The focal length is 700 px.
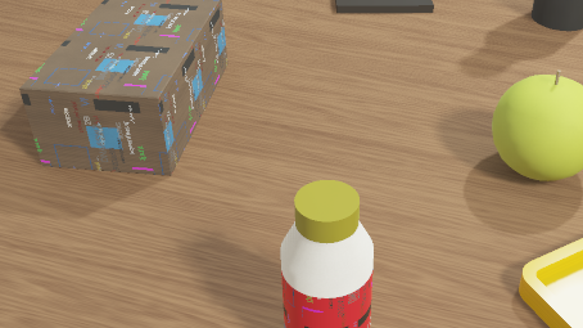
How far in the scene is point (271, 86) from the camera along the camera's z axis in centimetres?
60.0

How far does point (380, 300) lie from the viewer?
1.326ft

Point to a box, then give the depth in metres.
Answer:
[129, 84], 0.481 metres

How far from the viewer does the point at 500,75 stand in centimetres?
60.7

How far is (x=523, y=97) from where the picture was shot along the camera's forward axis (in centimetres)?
45.5

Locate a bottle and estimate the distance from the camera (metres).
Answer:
(326, 281), 0.323 metres

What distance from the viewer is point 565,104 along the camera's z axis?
1.451ft

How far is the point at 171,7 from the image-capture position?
578 mm

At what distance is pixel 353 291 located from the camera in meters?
0.331
